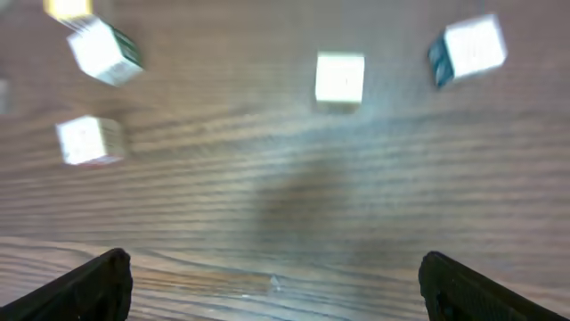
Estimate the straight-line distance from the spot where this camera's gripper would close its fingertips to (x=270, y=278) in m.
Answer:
0.138

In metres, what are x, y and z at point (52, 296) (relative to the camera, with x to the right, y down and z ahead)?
(-0.051, 0.030, 0.064)

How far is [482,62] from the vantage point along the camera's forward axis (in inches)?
6.93

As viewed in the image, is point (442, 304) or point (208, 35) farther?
point (208, 35)

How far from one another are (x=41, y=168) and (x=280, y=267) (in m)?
0.226

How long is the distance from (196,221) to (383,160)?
0.152 meters

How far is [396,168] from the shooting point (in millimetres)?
210

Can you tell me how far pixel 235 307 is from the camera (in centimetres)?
22.4

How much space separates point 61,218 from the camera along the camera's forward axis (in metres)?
0.247

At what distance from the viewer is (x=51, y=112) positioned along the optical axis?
253mm

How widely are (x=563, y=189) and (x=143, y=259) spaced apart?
1.026 feet

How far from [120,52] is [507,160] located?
0.950ft

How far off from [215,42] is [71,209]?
0.615 ft

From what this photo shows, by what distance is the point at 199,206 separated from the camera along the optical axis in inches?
9.07

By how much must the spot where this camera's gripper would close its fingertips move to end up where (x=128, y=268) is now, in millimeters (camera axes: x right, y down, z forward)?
(-51, 2, 1)

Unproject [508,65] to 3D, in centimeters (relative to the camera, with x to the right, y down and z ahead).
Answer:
(15.9, -6.6, 20.1)

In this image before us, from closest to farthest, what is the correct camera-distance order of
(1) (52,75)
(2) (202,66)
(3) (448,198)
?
1. (3) (448,198)
2. (2) (202,66)
3. (1) (52,75)

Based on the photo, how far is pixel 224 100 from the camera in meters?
0.230

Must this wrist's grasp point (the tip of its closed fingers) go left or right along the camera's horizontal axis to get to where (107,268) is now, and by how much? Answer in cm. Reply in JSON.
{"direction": "left", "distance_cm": 5.0}

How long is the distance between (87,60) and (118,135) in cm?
6.0

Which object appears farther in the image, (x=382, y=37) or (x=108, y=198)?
(x=108, y=198)

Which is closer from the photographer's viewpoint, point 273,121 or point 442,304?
point 442,304

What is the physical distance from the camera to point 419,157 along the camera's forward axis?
0.683 ft

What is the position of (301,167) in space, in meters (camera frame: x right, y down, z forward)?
(0.014, 0.006, 0.220)

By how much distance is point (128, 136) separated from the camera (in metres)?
0.241

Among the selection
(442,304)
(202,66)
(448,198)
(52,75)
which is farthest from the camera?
(52,75)

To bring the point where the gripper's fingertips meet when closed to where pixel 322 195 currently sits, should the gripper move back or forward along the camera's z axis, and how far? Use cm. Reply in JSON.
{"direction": "forward", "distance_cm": 12.2}
